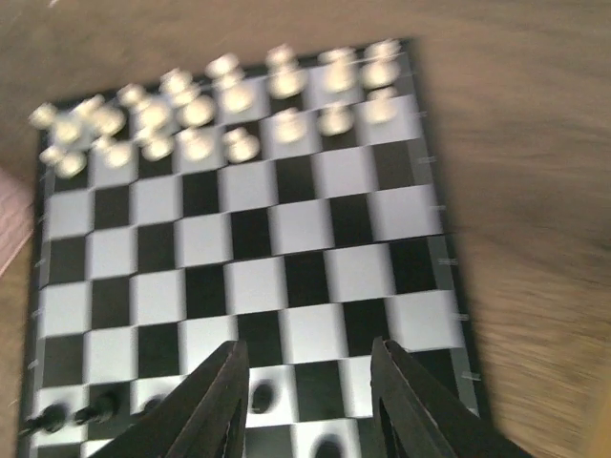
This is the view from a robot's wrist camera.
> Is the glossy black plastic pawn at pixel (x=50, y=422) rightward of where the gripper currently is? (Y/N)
N
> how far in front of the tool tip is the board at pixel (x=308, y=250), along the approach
The board at pixel (x=308, y=250) is 13.0 centimeters ahead.
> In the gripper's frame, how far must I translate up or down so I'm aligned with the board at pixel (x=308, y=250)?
Move the gripper 3.7 centimeters down.
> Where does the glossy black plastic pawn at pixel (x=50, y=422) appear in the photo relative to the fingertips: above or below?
In the photo, the glossy black plastic pawn at pixel (x=50, y=422) is below the fingertips.
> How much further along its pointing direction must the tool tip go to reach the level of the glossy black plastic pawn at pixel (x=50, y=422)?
It's 7.5 centimeters.
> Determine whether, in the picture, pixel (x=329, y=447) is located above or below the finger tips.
In the picture, pixel (x=329, y=447) is below the finger tips.
